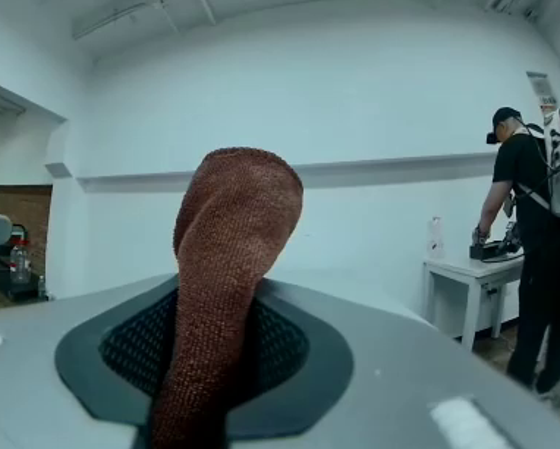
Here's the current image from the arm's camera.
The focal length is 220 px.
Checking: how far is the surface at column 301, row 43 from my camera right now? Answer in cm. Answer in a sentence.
The z-distance from the camera to the surface at column 301, row 43 is 146 centimeters.
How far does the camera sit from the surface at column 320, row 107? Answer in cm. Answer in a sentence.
In camera coordinates, the surface at column 320, row 107 has a depth of 147 centimeters.
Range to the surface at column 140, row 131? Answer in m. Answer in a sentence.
The surface at column 140, row 131 appears at a camera distance of 1.51 meters.
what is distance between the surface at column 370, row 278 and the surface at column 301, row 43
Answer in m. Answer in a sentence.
The distance separating the surface at column 370, row 278 and the surface at column 301, row 43 is roughly 1.86 meters.
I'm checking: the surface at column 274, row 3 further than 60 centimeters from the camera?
yes
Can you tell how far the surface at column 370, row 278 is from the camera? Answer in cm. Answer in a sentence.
The estimated depth of the surface at column 370, row 278 from the camera is 163 centimeters.
